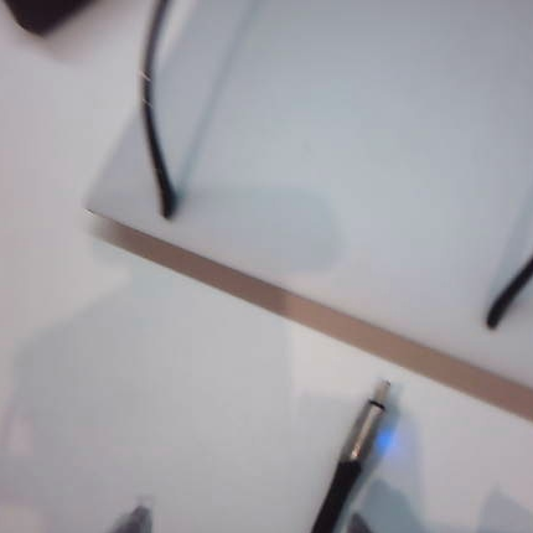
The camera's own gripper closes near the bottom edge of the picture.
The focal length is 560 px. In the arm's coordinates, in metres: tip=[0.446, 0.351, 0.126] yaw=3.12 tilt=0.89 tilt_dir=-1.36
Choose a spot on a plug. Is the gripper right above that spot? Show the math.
Plug: pixel (365, 428)
Where the gripper would land: (342, 499)
Offset right in the picture ~ 0.008 m
Offset up in the picture ~ 0.020 m
Picture right, in the arm's axes = (cos(yaw), sin(yaw)) = (cos(3.12), sin(3.12)) = (-1.000, 0.022)
Picture up, in the arm's axes = (-sin(yaw), cos(yaw)) = (-0.022, -1.000)
Move = offset right * picture right + offset up * picture up = 0.008 * (-1.000, 0.022) + 0.020 * (-0.022, -1.000) = (-0.008, -0.020) m
New position = tip + move = (0.446, 0.351) + (-0.008, -0.020) = (0.438, 0.331) m
Length of the move = sqrt((-0.008)**2 + (-0.020)**2) = 0.022 m
Lined up (within 0.02 m)? 0.022 >= 0.02, so no
